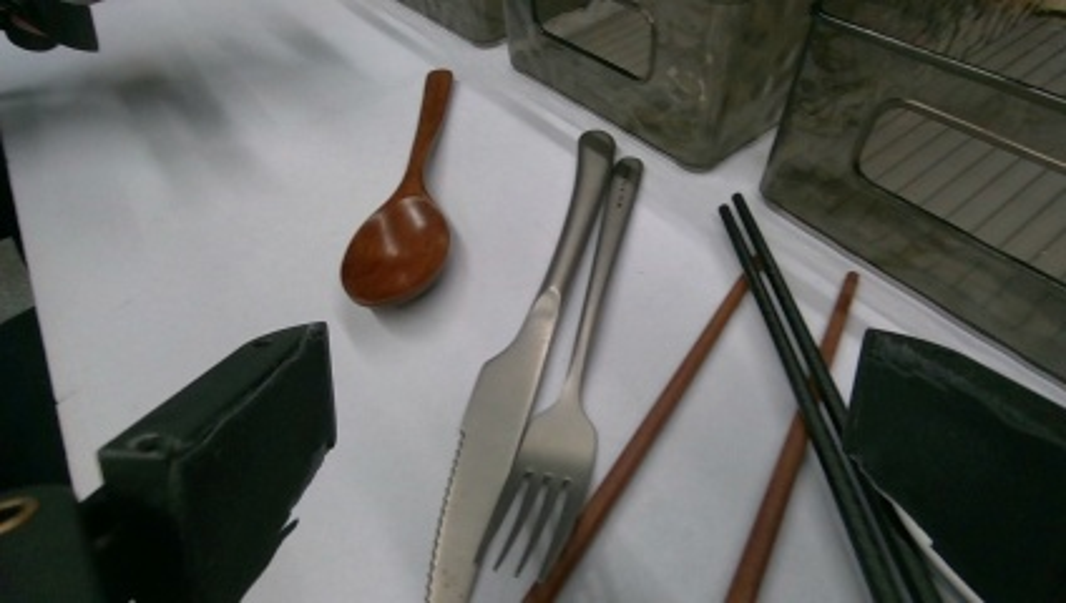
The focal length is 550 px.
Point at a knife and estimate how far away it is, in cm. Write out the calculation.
Location: (509, 378)
Edges: (493, 359), (539, 374)
Apparent span = √((539 - 493)² + (374 - 359)²) = 48 px
True span ≈ 1.7 cm
Distance from the camera = focal length · true span / apparent span = 550 · 1.7 / 48 = 19.5 cm
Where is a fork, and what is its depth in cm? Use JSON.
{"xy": [554, 466], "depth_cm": 16.4}
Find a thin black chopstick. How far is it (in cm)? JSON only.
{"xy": [903, 554], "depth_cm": 13.8}
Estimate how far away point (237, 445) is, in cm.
6.3
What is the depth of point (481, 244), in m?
0.230
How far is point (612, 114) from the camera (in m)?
0.271
